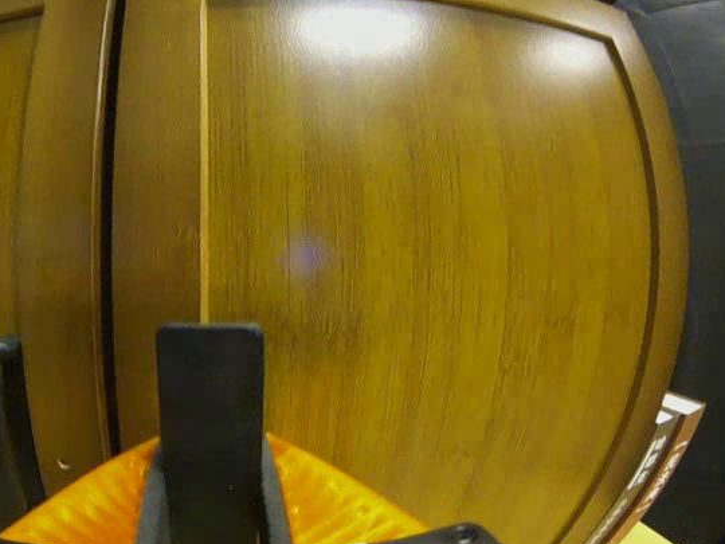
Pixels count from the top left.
Input: i need the depth for the spot at (438, 450)
Output: 16.6 cm
Input: Range to the spot at (189, 437)?
Output: 10.2 cm
Input: What's the as-the-crow-flies distance from the spot at (153, 96) to the spot at (189, 437)?
Output: 12.7 cm
Input: Depth comparison between the spot at (317, 63) and the spot at (539, 245): which is farther?
Output: The spot at (539, 245)
Input: Along the viewing direction, how far away is the spot at (153, 96)?
Output: 12.4 cm
Input: Distance from the spot at (539, 245) to the spot at (317, 63)?
Output: 11.6 cm
Input: How far does the spot at (151, 65) lie from the point of view of this shot?
Output: 12.3 cm
Input: For this image, determine the depth of the spot at (180, 24).
Output: 12.4 cm
